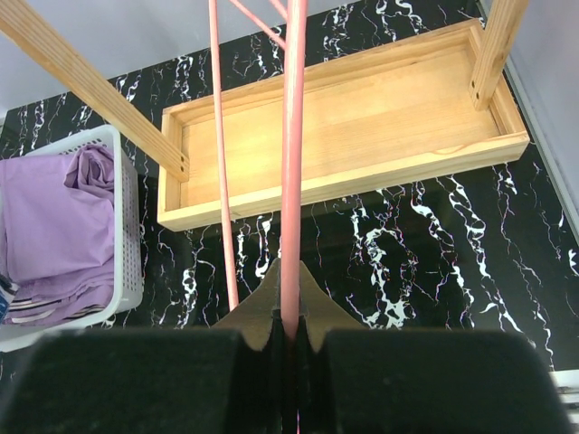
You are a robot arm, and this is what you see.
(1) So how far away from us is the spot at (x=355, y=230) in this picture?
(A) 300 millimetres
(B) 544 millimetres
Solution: (B) 544 millimetres
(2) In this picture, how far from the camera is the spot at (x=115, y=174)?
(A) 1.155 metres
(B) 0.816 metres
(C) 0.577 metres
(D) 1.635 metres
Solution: (C) 0.577 metres
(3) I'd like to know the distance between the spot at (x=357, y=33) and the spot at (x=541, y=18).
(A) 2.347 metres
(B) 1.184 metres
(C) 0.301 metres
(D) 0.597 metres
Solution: (C) 0.301 metres
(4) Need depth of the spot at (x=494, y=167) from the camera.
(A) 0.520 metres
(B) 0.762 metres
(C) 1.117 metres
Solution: (A) 0.520 metres
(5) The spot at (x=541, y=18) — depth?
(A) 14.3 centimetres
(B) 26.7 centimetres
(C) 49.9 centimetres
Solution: (C) 49.9 centimetres
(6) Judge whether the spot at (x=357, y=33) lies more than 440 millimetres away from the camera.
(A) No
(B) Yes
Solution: (B) Yes
